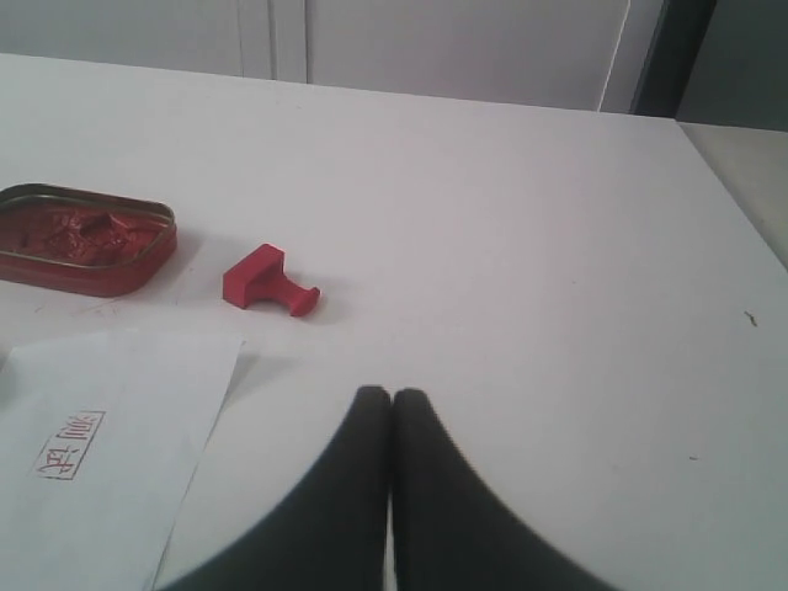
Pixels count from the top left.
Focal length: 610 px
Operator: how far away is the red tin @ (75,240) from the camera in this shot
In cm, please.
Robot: approx. 41 cm
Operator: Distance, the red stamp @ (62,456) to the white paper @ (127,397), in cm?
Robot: approx. 4 cm
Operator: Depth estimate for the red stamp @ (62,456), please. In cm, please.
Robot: approx. 30 cm
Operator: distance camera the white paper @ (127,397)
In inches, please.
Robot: approx. 13 in
